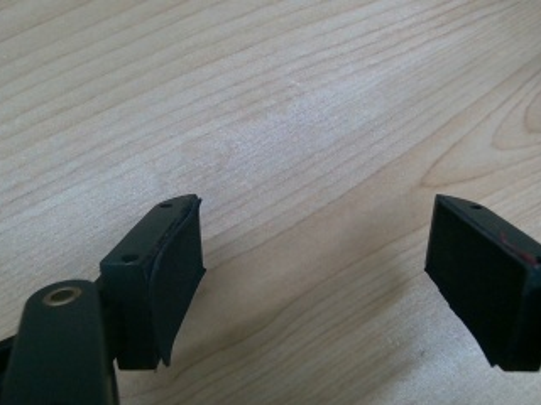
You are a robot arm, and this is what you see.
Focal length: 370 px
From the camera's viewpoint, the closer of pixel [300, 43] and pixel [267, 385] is pixel [267, 385].
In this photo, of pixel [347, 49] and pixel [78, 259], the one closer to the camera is pixel [78, 259].
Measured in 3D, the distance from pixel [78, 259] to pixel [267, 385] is 6.9 cm.
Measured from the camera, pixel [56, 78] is 12.9 cm away.
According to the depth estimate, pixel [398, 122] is 12.8 cm from the camera.
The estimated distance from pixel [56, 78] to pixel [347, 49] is 10.4 cm.
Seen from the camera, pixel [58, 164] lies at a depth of 12.1 cm.
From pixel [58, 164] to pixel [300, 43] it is 9.4 cm.
